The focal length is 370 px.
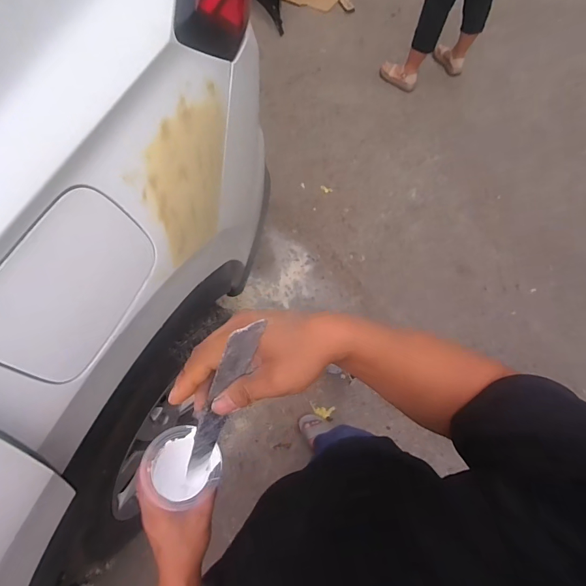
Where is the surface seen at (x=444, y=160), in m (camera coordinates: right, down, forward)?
(0.803, -0.706, 1.944)

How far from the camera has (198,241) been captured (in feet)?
2.10

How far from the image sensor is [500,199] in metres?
1.84

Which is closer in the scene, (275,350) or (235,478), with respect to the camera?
(275,350)

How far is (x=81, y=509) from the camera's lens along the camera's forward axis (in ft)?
2.15

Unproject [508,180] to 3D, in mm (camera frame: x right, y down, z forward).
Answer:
(1083, -565, 1837)

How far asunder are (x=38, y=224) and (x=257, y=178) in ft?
2.21

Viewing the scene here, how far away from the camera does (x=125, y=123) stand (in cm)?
48.3

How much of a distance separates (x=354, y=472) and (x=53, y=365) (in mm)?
414

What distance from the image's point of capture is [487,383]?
0.34 m

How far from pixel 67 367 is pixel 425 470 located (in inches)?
19.27

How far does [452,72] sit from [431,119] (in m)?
0.53

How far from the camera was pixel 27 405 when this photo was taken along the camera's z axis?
0.43 metres

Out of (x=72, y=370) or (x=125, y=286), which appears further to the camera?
(x=125, y=286)

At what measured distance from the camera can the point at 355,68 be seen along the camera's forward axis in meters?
2.25

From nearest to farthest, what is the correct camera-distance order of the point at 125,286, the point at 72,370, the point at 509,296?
the point at 72,370 < the point at 125,286 < the point at 509,296

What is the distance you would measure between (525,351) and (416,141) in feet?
3.88

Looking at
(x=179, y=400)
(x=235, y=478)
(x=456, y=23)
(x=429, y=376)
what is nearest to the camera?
(x=179, y=400)

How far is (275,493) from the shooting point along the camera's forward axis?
0.49m

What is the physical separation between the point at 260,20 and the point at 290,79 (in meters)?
0.47

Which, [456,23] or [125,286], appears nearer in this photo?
[125,286]

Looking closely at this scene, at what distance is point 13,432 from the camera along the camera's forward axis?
0.42 meters

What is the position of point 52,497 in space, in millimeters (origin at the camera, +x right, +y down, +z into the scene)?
(-299, 255, 455)
